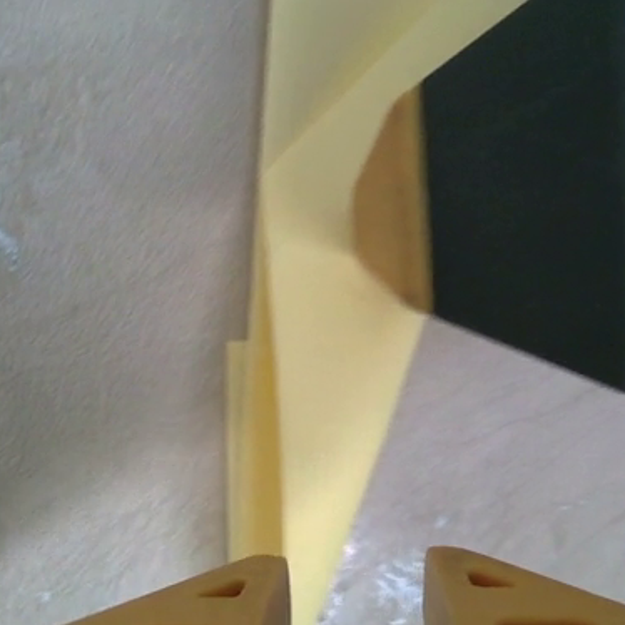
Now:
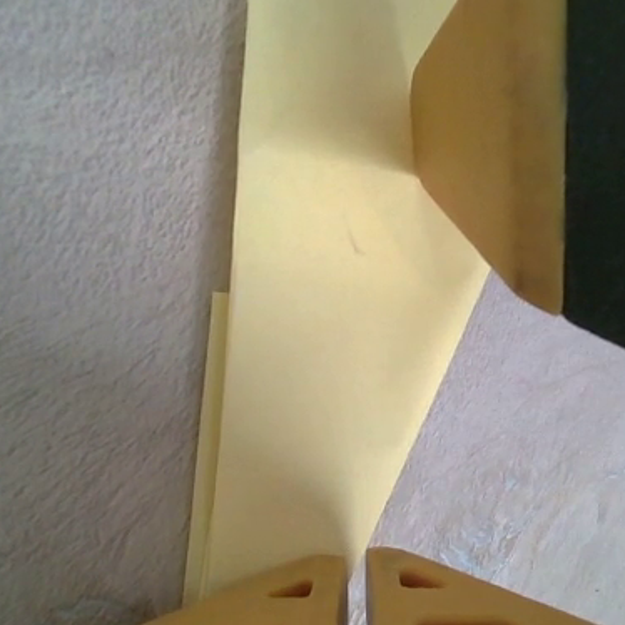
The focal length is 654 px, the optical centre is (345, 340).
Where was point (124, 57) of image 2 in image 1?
[82, 306]
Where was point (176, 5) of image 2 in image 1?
[110, 268]
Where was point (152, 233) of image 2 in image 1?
[113, 398]
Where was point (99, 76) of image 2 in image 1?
[69, 320]
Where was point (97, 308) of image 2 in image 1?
[84, 447]
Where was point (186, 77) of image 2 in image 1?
[122, 306]
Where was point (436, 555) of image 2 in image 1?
[375, 583]
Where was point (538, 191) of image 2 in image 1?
moved
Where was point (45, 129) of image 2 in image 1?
[42, 357]
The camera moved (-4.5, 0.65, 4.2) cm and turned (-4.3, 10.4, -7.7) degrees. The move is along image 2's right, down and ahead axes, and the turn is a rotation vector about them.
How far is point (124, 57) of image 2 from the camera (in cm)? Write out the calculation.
Same point in image 1: (82, 306)
Lens distortion: small
Corrected for the turn = (82, 306) rotated by (4.3, -10.4, 7.7) degrees = (-60, 203)
Shift in x = -60 - 124 = -184 px
Pixels from centre = -60 - 345 = -405 px
Depth = (focal length · move right - pixels from centre · move ahead) / shift = (654 · (-4.5) - (-405) · 4.2) / (-184) = (-2943 - (-1701)) / (-184) = -1242 / (-184) = 6.8 cm
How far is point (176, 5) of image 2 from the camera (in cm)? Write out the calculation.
Same point in image 1: (110, 268)
Lens distortion: small
Corrected for the turn = (110, 268) rotated by (4.3, -10.4, 7.7) degrees = (-22, 167)
Shift in x = -22 - 176 = -198 px
Pixels from centre = -22 - 345 = -367 px
Depth = (focal length · move right - pixels from centre · move ahead) / shift = (654 · (-4.5) - (-367) · 4.2) / (-198) = (-2943 - (-1541.4)) / (-198) = -1401.6 / (-198) = 7.1 cm
